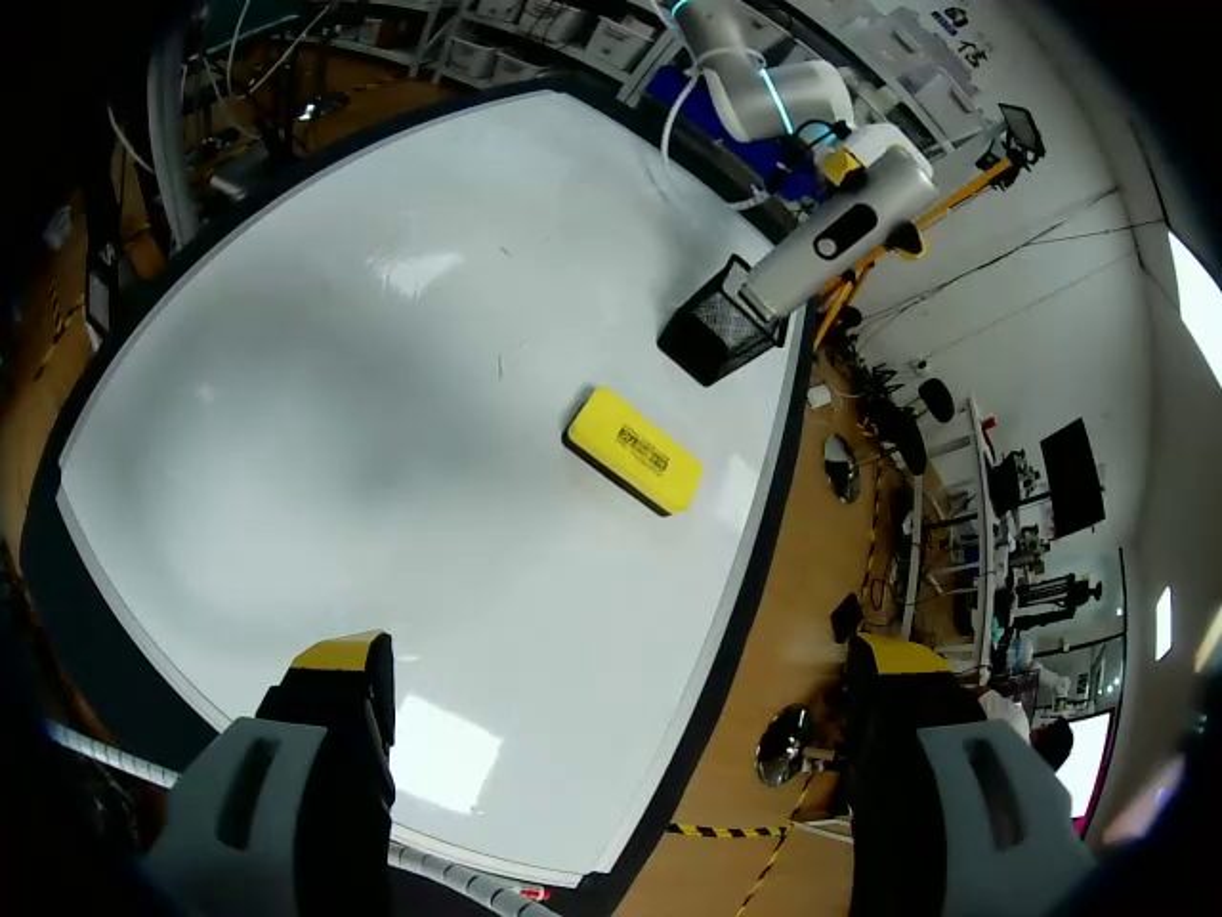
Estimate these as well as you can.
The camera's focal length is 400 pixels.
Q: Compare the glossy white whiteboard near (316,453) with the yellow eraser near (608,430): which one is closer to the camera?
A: glossy white whiteboard
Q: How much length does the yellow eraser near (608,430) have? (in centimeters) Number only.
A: 10.8
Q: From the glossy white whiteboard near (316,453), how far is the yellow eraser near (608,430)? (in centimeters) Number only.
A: 20.8
